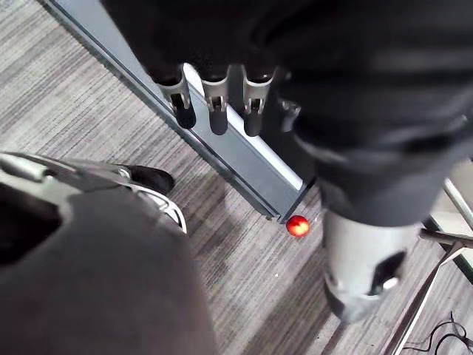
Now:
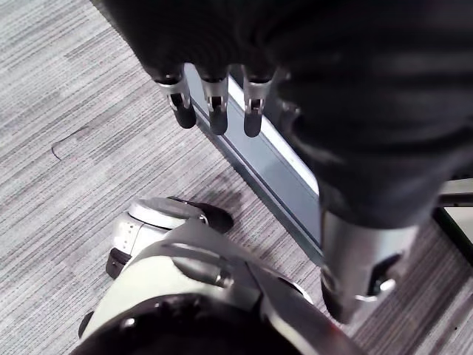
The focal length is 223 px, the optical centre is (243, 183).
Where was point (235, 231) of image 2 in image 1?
[177, 191]
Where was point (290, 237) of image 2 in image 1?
[234, 190]
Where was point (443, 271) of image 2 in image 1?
hidden
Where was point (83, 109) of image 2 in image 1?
out of view
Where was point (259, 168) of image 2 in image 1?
hidden
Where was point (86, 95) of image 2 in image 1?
out of view
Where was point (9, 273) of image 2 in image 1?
out of view
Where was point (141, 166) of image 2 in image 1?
[59, 131]
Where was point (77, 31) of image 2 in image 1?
out of view
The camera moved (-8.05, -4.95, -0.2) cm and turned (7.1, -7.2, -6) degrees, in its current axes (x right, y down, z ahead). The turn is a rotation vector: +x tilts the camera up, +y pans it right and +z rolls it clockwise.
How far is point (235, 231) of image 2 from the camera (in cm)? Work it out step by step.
Match in image 1: (177, 191)
Lens distortion: small
With the camera's turn undone = (177, 191) rotated by (-7.1, 7.2, 6) degrees = (204, 213)
Shift in x = 204 − 235 = -31 px
Pixels from centre = 204 − 243 = -39 px
Depth = (focal length × move right − pixels from centre × move ahead) ÷ shift = (223 × (-8.05) − (-39) × (-0.2)) ÷ (-31) = (-1795.15 − 7.8) ÷ (-31) = -1802.95 ÷ (-31) = 58.2 cm
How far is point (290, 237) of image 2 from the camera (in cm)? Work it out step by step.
Match in image 1: (234, 190)
Lens distortion: small
With the camera's turn undone = (234, 190) rotated by (-7.1, 7.2, 6) degrees = (260, 218)
Shift in x = 260 − 290 = -30 px
Pixels from centre = 260 − 243 = 17 px
Depth = (focal length × move right − pixels from centre × move ahead) ÷ shift = (223 × (-8.05) − 17 × (-0.2)) ÷ (-30) = (-1795.15 − (-3.4)) ÷ (-30) = -1791.75 ÷ (-30) = 59.7 cm
